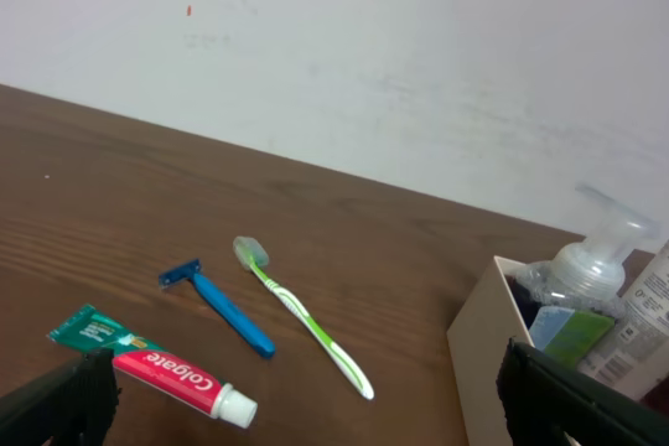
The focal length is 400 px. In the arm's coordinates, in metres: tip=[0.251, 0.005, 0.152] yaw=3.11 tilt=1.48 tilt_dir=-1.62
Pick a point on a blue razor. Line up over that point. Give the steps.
Blue razor: pixel (188, 271)
Spot straight below the gripper: below the image
Offset right in the image ≈ -0.058 m
Offset up in the image ≈ 0.206 m
Image right, in the arm's axes = (cos(yaw), sin(yaw)) = (cos(3.11), sin(3.11)) = (-1.000, 0.032)
Image up, in the arm's axes = (-sin(yaw), cos(yaw)) = (-0.032, -1.000)
Move = offset right × image right + offset up × image up = -0.058 × (-1.000, 0.032) + 0.206 × (-0.032, -1.000) = (0.051, -0.208) m
Goal = tip + move = (0.251, 0.005) + (0.051, -0.208) = (0.302, -0.203) m
Distance to move = √(0.051² + (-0.208)²) = 0.214 m
Lined up before moving (within 0.02 m)? 0.214 ≥ 0.02, so no
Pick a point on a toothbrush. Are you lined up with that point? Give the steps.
Toothbrush: pixel (252, 254)
Spot straight below the gripper: below the image
Offset right in the image ≈ -0.008 m
Offset up in the image ≈ 0.242 m
Image right, in the arm's axes = (cos(yaw), sin(yaw)) = (cos(3.11), sin(3.11)) = (-1.000, 0.032)
Image up, in the arm's axes = (-sin(yaw), cos(yaw)) = (-0.032, -1.000)
Move = offset right × image right + offset up × image up = -0.008 × (-1.000, 0.032) + 0.242 × (-0.032, -1.000) = (0.000, -0.242) m
Goal = tip + move = (0.251, 0.005) + (0.000, -0.242) = (0.251, -0.237) m
Distance to move = √(0.000² + (-0.242)²) = 0.242 m
Lined up (within 0.02 m)? 0.242 ≥ 0.02, so no
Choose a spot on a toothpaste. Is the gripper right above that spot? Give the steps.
Toothpaste: pixel (89, 332)
Spot straight below the gripper: below the image
Offset right in the image ≈ -0.105 m
Offset up in the image ≈ 0.126 m
Image right, in the arm's axes = (cos(yaw), sin(yaw)) = (cos(3.11), sin(3.11)) = (-1.000, 0.032)
Image up, in the arm's axes = (-sin(yaw), cos(yaw)) = (-0.032, -1.000)
Move = offset right × image right + offset up × image up = -0.105 × (-1.000, 0.032) + 0.126 × (-0.032, -1.000) = (0.101, -0.129) m
Goal = tip + move = (0.251, 0.005) + (0.101, -0.129) = (0.352, -0.124) m
Distance to move = √(0.101² + (-0.129)²) = 0.164 m
Lined up (within 0.02 m)? 0.164 ≥ 0.02, so no
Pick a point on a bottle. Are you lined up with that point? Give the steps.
Bottle: pixel (646, 348)
Spot straight below the gripper: below the image
Offset right in the image ≈ 0.275 m
Offset up in the image ≈ 0.133 m
Image right, in the arm's axes = (cos(yaw), sin(yaw)) = (cos(3.11), sin(3.11)) = (-1.000, 0.032)
Image up, in the arm's axes = (-sin(yaw), cos(yaw)) = (-0.032, -1.000)
Move = offset right × image right + offset up × image up = 0.275 × (-1.000, 0.032) + 0.133 × (-0.032, -1.000) = (-0.279, -0.124) m
Goal = tip + move = (0.251, 0.005) + (-0.279, -0.124) = (-0.028, -0.119) m
Distance to move = √((-0.279)² + (-0.124)²) = 0.305 m
Lined up (within 0.02 m)? 0.305 ≥ 0.02, so no
